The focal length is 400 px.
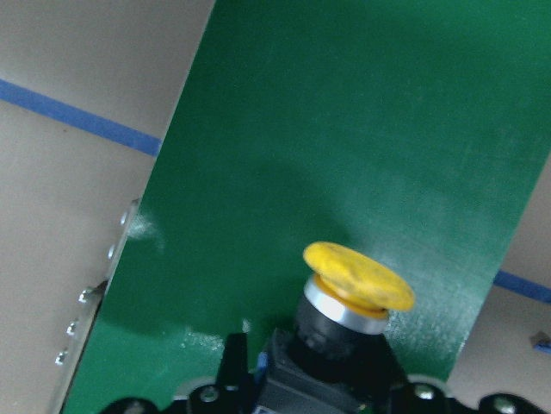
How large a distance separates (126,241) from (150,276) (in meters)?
0.017

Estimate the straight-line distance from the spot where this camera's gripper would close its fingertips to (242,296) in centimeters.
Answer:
3.5

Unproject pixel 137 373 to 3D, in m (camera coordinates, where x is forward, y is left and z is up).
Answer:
(0.162, 0.058, -0.068)

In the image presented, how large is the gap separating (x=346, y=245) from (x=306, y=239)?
17mm

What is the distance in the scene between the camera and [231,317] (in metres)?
0.163

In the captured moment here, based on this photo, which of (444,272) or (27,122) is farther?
(27,122)

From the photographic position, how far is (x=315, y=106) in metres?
0.155

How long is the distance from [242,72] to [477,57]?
0.094 meters

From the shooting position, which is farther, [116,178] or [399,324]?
[116,178]

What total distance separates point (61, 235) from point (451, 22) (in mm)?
218

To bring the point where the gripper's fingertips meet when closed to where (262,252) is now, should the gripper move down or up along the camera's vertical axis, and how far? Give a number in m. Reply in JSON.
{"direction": "up", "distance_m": 0.040}

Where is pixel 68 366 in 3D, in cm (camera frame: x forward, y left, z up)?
(15.8, 8.4, -6.4)

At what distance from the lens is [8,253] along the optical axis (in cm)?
21.9

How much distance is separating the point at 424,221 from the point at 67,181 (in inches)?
7.27

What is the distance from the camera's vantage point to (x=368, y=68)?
15.5cm

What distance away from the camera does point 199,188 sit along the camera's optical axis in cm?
15.4

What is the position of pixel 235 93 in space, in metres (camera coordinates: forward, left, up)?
(0.151, 0.017, 0.043)

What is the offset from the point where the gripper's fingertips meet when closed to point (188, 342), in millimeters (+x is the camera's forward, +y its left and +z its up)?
(2, 49, 3)

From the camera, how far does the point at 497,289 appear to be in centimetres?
25.2

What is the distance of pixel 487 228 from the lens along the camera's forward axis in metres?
0.167

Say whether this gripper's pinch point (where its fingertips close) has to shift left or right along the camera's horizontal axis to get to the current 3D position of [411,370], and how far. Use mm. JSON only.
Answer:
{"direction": "right", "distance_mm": 46}

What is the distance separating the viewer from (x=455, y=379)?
0.257 metres

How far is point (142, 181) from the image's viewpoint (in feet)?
0.728

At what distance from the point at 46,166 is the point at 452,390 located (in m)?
0.280
